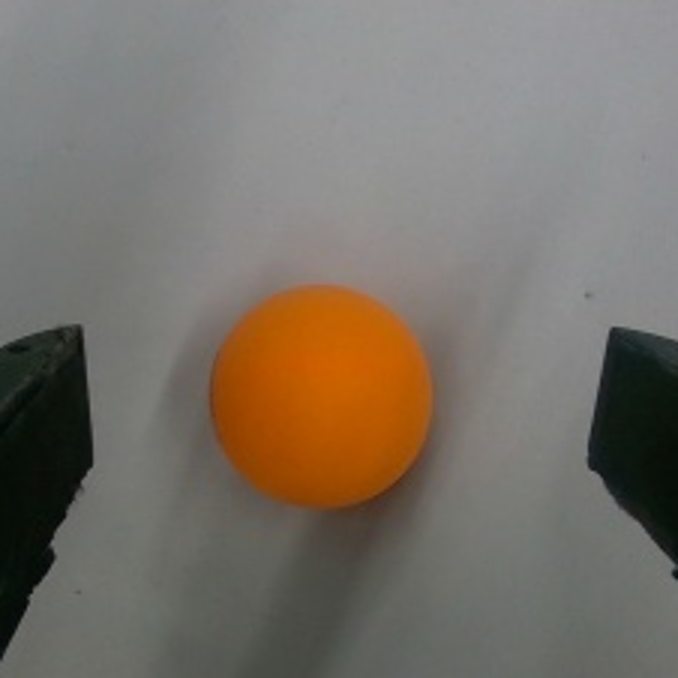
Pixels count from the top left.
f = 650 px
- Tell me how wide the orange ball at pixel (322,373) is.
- roughly 38 mm
